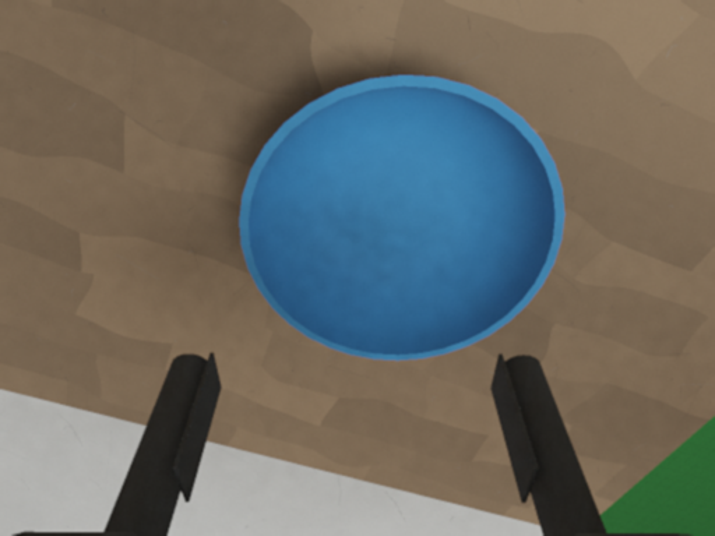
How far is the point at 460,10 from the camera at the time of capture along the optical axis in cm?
16.4

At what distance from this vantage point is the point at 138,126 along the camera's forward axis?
18.7 cm

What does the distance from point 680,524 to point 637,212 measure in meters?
1.84

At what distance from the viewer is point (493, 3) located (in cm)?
16.3

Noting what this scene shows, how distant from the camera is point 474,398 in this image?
0.26 m

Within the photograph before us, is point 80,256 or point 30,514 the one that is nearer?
point 80,256

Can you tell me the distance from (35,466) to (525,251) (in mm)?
304

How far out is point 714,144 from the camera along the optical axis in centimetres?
18.7

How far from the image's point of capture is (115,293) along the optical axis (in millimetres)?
229

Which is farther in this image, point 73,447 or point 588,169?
point 73,447

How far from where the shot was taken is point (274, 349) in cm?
24.5

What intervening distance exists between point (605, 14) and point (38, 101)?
197mm

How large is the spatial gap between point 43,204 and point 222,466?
0.580 feet

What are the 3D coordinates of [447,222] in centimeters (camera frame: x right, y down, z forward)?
(3.6, -1.8, 20.2)

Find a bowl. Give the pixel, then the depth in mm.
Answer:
(401, 218), 201 mm

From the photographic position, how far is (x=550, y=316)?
0.759ft

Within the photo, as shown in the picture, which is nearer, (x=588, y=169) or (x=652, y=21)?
(x=652, y=21)

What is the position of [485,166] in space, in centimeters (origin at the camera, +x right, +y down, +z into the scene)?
(4.7, -3.7, 18.4)
